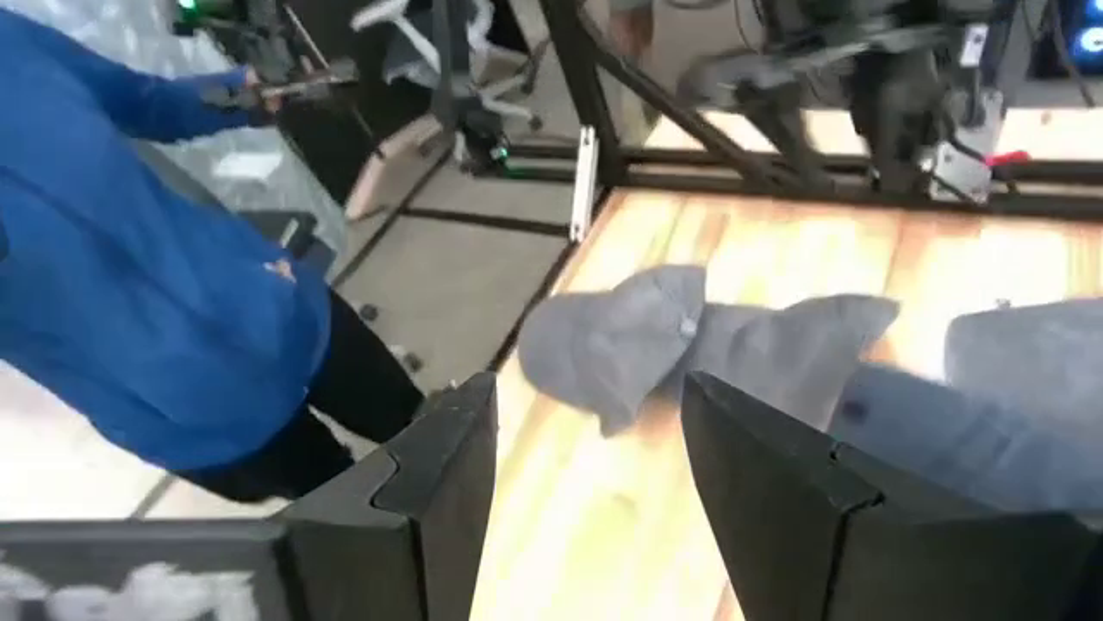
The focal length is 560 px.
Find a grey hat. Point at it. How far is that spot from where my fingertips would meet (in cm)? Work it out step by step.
Where the fingertips would meet: at (603, 399), depth ≈ 10.9 cm
Grey hat: at (604, 342), depth ≈ 56.6 cm
Ahead = object depth - fingertip depth = 56.6 - 10.9 = 45.7 cm
Right of the fingertips ≈ 4.5 cm
Down from the fingertips ≈ 2.1 cm
Distance = √(ahead² + right² + down²) = √(45.7² + 4.5² + 2.1²) = 46.0 cm
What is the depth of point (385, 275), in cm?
238.0
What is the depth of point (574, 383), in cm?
61.6
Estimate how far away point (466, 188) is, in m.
2.613
